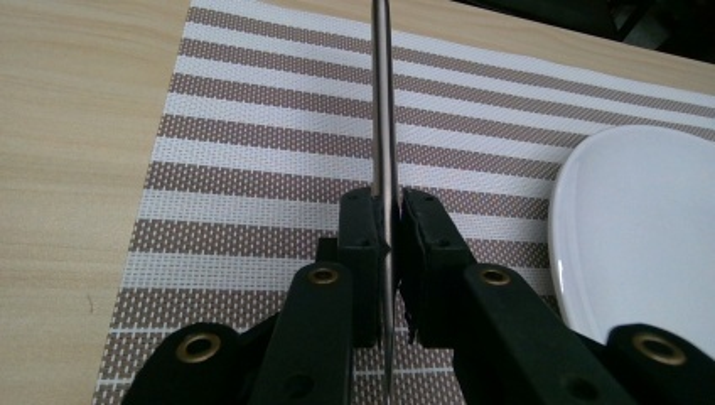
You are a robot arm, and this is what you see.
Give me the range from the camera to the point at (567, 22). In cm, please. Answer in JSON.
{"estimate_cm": 74.9}
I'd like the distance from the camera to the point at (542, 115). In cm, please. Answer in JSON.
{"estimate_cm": 20.0}
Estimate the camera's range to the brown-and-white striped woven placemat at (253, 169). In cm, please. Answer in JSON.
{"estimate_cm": 13.7}
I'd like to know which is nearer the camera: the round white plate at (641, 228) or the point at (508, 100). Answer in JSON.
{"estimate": "round white plate at (641, 228)"}
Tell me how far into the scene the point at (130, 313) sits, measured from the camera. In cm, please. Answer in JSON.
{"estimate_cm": 10.4}
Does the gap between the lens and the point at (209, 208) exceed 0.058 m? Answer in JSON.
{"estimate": true}
